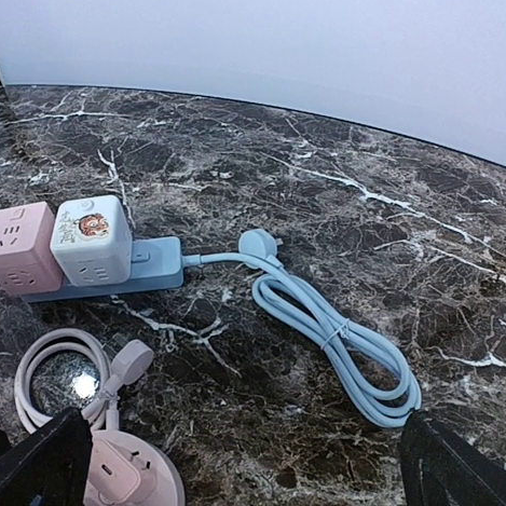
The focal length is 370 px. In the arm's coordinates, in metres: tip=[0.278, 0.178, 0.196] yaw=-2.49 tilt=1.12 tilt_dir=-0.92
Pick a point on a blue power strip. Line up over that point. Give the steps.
Blue power strip: at (155, 258)
Going straight down, the gripper lands at: (248, 474)
Gap right in the image ≈ -0.083 m
Gap up in the image ≈ 0.181 m
Image right, in the arm's axes = (cos(yaw), sin(yaw)) = (cos(-2.49), sin(-2.49)) = (-0.795, -0.606)
Image up, in the arm's axes = (-sin(yaw), cos(yaw)) = (0.606, -0.795)
Move = gap right × image right + gap up × image up = -0.083 × (-0.795, -0.606) + 0.181 × (0.606, -0.795) = (0.176, -0.094) m
Goal = tip + move = (0.278, 0.178) + (0.176, -0.094) = (0.454, 0.084) m
Length of the move = √(0.176² + (-0.094)²) = 0.200 m
Lined up before the move (within 0.02 m)? 0.200 ≥ 0.02, so no
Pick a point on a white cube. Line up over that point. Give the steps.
White cube: at (91, 235)
Going straight down, the gripper lands at: (248, 474)
Gap right in the image ≈ -0.120 m
Gap up in the image ≈ 0.159 m
Image right, in the arm's axes = (cos(yaw), sin(yaw)) = (cos(-2.49), sin(-2.49)) = (-0.795, -0.606)
Image up, in the arm's axes = (-sin(yaw), cos(yaw)) = (0.606, -0.795)
Move = gap right × image right + gap up × image up = -0.120 × (-0.795, -0.606) + 0.159 × (0.606, -0.795) = (0.192, -0.054) m
Goal = tip + move = (0.278, 0.178) + (0.192, -0.054) = (0.470, 0.124) m
Length of the move = √(0.192² + (-0.054)²) = 0.199 m
Lined up before the move (within 0.02 m)? 0.199 ≥ 0.02, so no
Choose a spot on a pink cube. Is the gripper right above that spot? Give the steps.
Pink cube: at (14, 251)
Going straight down, the gripper lands at: (248, 474)
Gap right in the image ≈ -0.189 m
Gap up in the image ≈ 0.144 m
Image right, in the arm's axes = (cos(yaw), sin(yaw)) = (cos(-2.49), sin(-2.49)) = (-0.795, -0.606)
Image up, in the arm's axes = (-sin(yaw), cos(yaw)) = (0.606, -0.795)
Move = gap right × image right + gap up × image up = -0.189 × (-0.795, -0.606) + 0.144 × (0.606, -0.795) = (0.238, 0.000) m
Goal = tip + move = (0.278, 0.178) + (0.238, 0.000) = (0.516, 0.178) m
Length of the move = √(0.238² + 0.000²) = 0.238 m
Lined up (within 0.02 m)? 0.238 ≥ 0.02, so no
